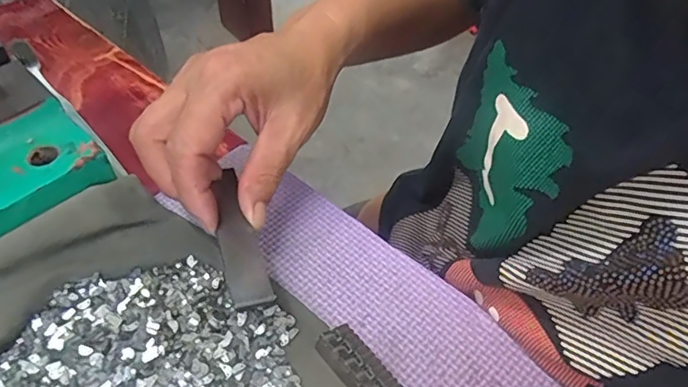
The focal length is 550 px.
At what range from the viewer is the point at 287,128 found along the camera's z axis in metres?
0.282

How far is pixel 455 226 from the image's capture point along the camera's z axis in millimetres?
329

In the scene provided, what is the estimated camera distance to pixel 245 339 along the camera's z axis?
0.264 metres

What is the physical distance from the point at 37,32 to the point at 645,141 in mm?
474

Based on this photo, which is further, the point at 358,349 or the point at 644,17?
the point at 358,349

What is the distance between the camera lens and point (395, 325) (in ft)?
0.923

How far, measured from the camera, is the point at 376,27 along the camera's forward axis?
33.8 centimetres

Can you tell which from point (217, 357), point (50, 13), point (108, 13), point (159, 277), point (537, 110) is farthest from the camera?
point (108, 13)

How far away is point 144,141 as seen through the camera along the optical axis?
26.1 centimetres

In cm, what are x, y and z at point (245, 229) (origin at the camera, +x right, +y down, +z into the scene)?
(-4.9, 1.8, 27.4)

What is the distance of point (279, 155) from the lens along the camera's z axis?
0.915 feet

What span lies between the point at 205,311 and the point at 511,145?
0.167 meters

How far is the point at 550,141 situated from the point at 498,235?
0.059m

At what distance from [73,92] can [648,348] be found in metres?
0.407

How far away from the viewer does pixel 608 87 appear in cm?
19.9

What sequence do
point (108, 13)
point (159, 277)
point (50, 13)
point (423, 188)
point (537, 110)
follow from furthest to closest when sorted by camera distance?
point (108, 13) > point (50, 13) > point (423, 188) > point (159, 277) > point (537, 110)

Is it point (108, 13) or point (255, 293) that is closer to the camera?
point (255, 293)

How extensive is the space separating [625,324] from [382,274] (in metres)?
0.125

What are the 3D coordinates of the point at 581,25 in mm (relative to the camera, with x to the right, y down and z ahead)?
(90, -64, 207)

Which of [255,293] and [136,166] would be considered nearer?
[255,293]

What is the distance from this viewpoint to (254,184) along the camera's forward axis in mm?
274

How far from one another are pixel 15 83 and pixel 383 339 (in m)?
0.250

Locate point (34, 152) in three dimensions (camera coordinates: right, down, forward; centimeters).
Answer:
(-16.6, -2.2, 29.3)
